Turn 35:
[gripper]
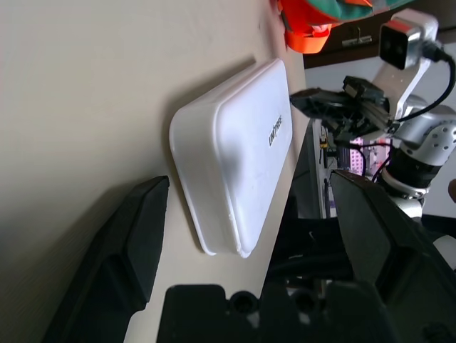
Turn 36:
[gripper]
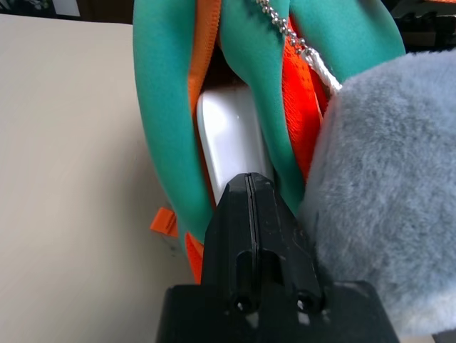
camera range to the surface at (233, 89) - 114 mm
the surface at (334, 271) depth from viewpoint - 81 mm
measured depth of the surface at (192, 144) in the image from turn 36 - 114 mm
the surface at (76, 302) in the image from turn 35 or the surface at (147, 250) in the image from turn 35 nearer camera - the surface at (76, 302) in the image from turn 35
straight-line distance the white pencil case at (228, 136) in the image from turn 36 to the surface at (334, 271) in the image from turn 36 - 60 mm
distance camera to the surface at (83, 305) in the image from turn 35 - 67 mm
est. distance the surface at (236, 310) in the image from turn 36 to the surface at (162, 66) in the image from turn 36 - 88 mm
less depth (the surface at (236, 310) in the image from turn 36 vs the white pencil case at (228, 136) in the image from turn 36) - the surface at (236, 310) in the image from turn 36
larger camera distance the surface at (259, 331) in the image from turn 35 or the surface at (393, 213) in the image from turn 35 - the surface at (393, 213) in the image from turn 35
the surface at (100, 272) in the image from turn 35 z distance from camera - 74 mm
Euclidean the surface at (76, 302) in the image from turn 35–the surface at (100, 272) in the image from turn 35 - 9 mm
